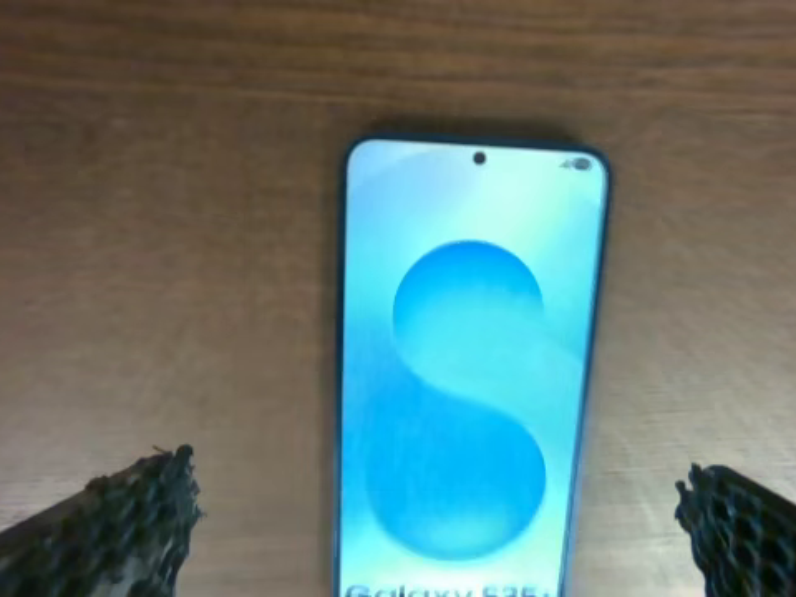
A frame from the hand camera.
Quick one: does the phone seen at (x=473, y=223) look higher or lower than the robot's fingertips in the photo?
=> higher
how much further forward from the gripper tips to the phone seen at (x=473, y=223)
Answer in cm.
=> 7.4
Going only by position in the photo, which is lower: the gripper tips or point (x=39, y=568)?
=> point (x=39, y=568)
